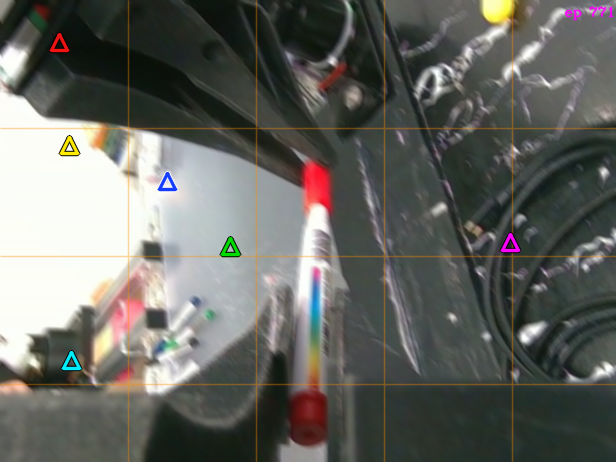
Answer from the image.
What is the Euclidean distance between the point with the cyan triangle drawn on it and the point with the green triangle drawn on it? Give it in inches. About 19.5 inches
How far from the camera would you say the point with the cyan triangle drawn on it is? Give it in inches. About 37.4 inches
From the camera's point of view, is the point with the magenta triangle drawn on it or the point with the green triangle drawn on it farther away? The point with the green triangle drawn on it
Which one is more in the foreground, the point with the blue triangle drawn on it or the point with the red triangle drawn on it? The point with the red triangle drawn on it
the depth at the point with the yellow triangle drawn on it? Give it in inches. About 102.9 inches
